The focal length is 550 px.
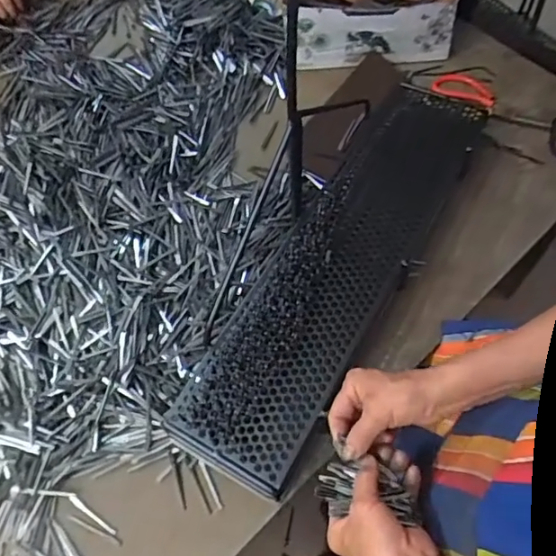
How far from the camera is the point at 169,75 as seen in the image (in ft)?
3.15

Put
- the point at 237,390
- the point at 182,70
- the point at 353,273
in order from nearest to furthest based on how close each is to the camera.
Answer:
the point at 237,390
the point at 353,273
the point at 182,70

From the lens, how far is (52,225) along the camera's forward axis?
78.6 centimetres

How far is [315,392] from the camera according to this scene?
59.3 centimetres

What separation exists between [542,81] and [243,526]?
0.78 metres

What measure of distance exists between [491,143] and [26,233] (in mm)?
684

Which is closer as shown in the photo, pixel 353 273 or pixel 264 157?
pixel 353 273

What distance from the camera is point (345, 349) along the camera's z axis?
61.0 cm

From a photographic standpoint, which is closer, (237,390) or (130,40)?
(237,390)

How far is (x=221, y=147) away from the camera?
33.99 inches

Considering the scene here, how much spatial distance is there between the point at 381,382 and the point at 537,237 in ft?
1.21

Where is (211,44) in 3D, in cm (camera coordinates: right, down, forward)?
(-11.9, -41.8, 98.3)

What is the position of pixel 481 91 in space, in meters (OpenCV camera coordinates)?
(0.319, -0.292, 0.858)

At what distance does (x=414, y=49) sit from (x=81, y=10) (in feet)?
2.19

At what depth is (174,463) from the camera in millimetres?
624

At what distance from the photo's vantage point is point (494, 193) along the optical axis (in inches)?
30.24

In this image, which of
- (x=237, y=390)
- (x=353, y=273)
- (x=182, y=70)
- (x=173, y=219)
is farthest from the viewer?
(x=182, y=70)

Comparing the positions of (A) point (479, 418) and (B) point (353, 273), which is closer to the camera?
(A) point (479, 418)

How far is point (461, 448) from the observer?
502 mm

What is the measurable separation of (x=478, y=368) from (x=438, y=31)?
0.58 metres

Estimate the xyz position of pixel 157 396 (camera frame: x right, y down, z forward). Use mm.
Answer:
(-144, 141, 656)

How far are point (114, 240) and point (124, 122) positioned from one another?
225mm

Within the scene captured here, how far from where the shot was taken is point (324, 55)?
899 millimetres
